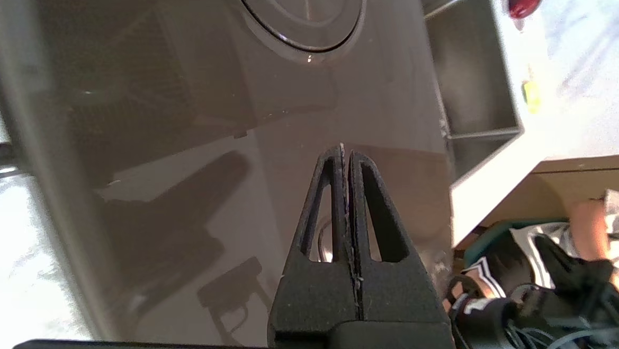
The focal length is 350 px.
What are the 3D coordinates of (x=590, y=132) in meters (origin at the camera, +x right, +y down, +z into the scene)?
(0.614, -0.091, 0.742)

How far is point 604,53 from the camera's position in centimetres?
67.5

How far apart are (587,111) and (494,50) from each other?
240 millimetres

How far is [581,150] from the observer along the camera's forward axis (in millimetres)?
769

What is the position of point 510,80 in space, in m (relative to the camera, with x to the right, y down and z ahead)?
(0.429, -0.201, 0.727)

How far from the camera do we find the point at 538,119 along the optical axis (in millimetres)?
776

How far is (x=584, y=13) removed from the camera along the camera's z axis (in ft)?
2.20

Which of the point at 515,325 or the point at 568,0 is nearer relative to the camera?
the point at 515,325

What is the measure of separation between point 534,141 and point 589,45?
0.703ft

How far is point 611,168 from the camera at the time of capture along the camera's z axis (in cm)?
96.4

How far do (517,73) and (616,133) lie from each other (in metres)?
0.24

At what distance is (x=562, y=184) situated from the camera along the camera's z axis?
40.95 inches

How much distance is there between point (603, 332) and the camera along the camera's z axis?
35.8 centimetres

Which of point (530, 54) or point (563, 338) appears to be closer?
point (563, 338)

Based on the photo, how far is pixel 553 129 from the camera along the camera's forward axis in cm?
78.6

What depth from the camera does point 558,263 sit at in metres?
0.38

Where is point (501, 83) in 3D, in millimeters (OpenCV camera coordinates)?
(418, -197, 741)

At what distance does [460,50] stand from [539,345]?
616 mm

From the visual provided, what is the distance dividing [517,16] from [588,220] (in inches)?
23.56

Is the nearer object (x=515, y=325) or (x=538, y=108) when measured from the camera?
(x=515, y=325)

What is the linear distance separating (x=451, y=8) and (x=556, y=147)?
405mm
